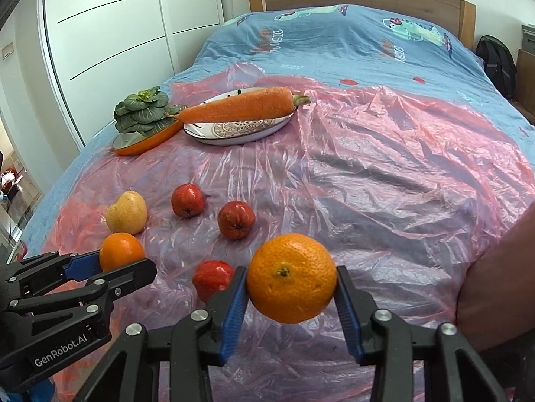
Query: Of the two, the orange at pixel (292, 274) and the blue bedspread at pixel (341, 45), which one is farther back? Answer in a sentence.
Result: Of the orange at pixel (292, 274) and the blue bedspread at pixel (341, 45), the one with the larger depth is the blue bedspread.
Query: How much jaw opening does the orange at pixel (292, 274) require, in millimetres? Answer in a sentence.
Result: The orange at pixel (292, 274) has a width of 41 millimetres.
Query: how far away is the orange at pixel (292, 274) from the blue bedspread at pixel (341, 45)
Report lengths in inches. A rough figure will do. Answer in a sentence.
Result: The blue bedspread at pixel (341, 45) and the orange at pixel (292, 274) are 37 inches apart.
